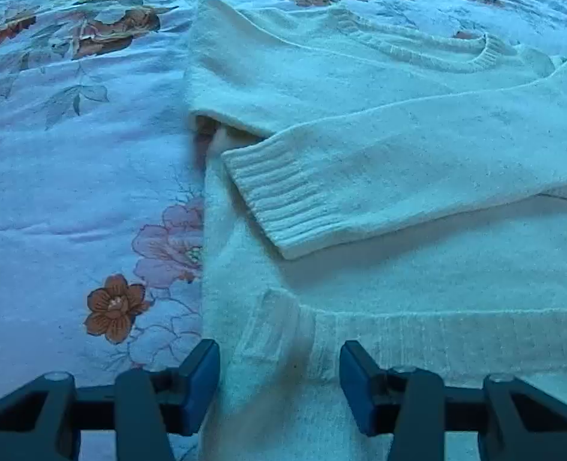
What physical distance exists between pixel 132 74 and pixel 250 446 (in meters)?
0.29

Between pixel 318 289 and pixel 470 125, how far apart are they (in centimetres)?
17.1

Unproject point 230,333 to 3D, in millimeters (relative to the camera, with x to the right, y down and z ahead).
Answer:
(-21, 40, 170)

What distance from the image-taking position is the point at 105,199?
9.20 inches

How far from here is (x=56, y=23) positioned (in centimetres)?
39.4

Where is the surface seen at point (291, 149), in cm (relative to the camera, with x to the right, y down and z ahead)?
(0.5, -4.5, 24.5)

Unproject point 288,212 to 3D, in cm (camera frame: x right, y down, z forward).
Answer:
(0.2, -0.9, 21.8)

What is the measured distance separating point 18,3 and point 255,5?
1.089ft

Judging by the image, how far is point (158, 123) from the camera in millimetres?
283

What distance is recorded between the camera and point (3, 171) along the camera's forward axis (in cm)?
24.9

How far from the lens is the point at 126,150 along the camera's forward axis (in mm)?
265

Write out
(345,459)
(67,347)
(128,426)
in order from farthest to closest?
1. (67,347)
2. (345,459)
3. (128,426)

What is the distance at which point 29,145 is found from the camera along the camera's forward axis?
0.27 metres

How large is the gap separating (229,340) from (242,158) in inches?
4.15

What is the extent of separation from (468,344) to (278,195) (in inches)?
4.57

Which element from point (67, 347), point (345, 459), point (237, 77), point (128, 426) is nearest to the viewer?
point (128, 426)

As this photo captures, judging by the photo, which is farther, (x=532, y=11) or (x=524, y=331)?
(x=532, y=11)

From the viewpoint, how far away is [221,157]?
9.63 inches

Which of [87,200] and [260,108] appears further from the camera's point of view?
[260,108]

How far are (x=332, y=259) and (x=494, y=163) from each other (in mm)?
129

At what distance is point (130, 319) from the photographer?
184 millimetres

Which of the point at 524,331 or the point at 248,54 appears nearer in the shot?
the point at 524,331

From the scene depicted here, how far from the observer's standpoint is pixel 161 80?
0.32 m
